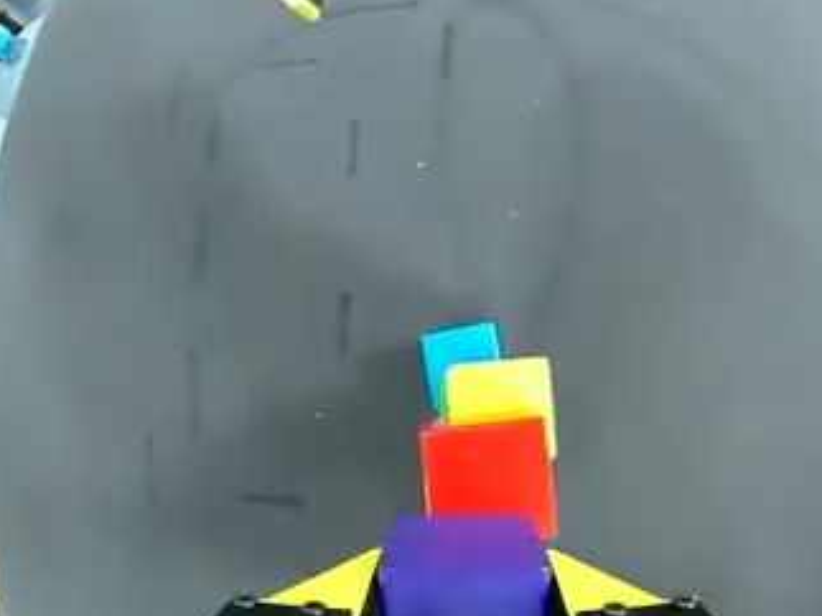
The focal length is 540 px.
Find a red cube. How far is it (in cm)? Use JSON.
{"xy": [479, 469], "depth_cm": 12.7}
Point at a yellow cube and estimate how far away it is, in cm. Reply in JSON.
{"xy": [484, 393], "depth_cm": 15.6}
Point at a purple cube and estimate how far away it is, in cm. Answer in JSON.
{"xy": [464, 579], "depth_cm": 8.4}
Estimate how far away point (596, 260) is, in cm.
24.3
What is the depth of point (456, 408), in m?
0.156
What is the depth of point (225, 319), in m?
0.255
